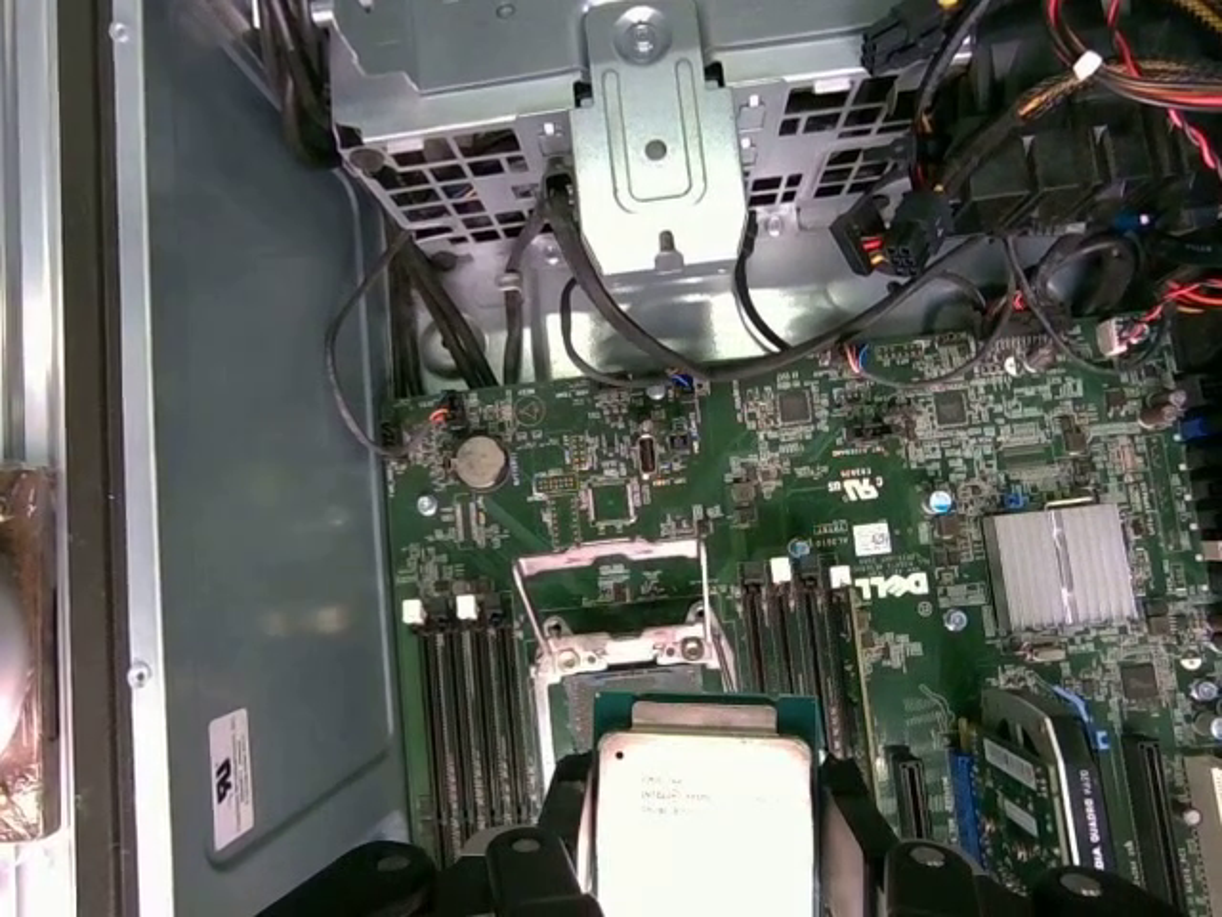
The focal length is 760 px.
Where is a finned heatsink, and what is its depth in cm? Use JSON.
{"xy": [1060, 566], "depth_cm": 26.6}
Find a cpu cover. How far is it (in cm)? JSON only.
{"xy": [617, 585], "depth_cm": 28.9}
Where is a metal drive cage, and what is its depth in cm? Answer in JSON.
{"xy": [648, 117], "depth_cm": 22.1}
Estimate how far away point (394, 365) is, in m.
0.319
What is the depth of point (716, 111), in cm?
22.0
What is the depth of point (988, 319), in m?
0.284
